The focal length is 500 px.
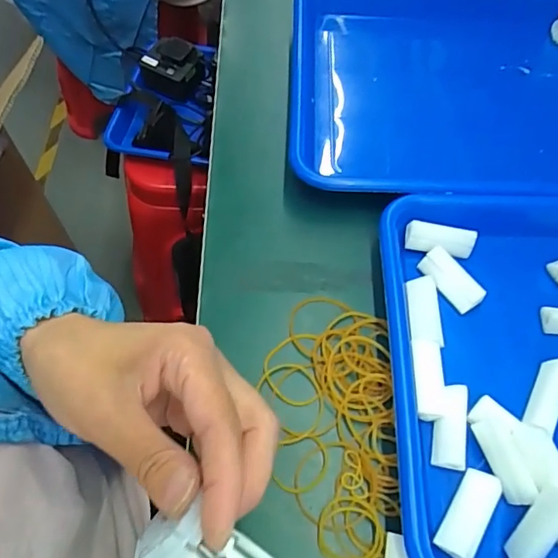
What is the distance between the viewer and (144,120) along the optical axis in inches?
29.32

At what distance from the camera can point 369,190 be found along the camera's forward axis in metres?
0.362

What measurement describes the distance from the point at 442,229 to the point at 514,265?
60mm

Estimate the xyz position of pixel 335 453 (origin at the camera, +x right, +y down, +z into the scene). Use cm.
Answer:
(3.3, 10.3, 29.4)

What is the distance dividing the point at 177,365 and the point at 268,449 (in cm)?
5.1

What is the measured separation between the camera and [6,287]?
0.245m

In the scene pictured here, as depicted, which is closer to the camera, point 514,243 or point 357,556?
point 357,556

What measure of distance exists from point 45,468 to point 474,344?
0.265 meters

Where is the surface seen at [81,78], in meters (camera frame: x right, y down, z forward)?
(-0.457, -0.464, 1.157)

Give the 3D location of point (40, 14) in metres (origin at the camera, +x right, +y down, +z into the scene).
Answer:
(-0.492, -0.546, 1.030)

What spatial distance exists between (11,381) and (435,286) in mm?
255

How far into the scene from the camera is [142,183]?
0.737 m

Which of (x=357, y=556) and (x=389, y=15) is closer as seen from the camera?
(x=357, y=556)

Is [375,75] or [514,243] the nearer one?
[514,243]

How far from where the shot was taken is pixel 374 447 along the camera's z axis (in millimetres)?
294

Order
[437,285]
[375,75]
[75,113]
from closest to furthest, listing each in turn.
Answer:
[437,285] → [375,75] → [75,113]

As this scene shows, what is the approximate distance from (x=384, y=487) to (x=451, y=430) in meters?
0.051

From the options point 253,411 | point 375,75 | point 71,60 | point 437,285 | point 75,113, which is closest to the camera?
point 253,411

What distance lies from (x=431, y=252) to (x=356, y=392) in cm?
11.1

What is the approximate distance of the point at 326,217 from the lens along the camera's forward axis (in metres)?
0.377

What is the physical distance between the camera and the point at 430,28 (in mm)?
457

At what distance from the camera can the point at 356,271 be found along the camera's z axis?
1.154 feet

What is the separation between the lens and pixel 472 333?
0.331 metres
